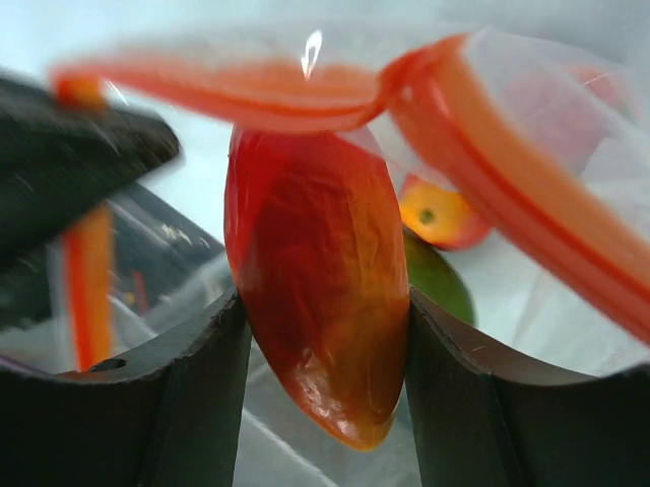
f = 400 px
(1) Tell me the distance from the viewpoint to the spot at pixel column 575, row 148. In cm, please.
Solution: Around 24.3cm.
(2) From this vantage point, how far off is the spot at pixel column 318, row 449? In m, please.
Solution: It's roughly 0.396m from the lens.
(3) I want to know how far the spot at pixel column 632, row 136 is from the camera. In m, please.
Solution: Somewhere near 0.224m.
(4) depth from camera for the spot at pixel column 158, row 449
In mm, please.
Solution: It's 65mm away.
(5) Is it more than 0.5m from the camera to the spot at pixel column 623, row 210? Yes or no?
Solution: No.
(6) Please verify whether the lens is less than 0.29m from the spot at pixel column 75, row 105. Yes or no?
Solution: Yes.
